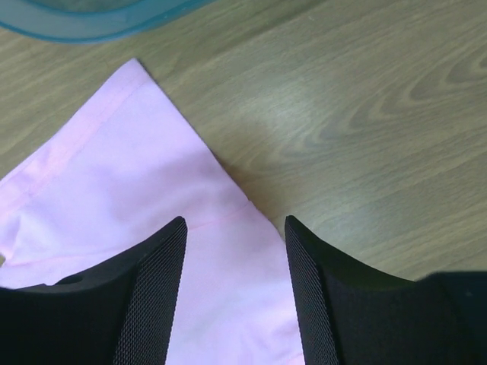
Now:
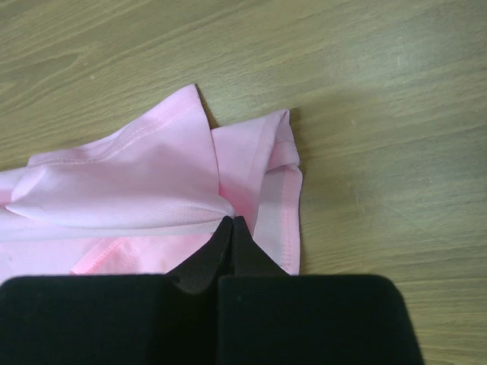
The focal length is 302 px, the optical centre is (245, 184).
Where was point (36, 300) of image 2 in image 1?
on the gripper
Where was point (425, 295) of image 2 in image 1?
out of view
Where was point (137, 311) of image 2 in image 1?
on the gripper
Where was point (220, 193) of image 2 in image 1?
out of view
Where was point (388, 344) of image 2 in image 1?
on the gripper
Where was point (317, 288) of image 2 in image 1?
on the gripper
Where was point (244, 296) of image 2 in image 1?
on the gripper
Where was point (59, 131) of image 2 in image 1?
out of view
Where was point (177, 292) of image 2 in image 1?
on the gripper
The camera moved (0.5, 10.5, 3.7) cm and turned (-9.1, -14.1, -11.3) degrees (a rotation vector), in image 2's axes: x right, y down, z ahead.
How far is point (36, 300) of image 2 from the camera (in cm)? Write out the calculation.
Match in image 1: it moves with the camera, so can't triangulate
Depth: about 3.3 cm
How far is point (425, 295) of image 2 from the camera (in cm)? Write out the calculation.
Match in image 1: out of view, so can't triangulate
Depth: about 20.1 cm
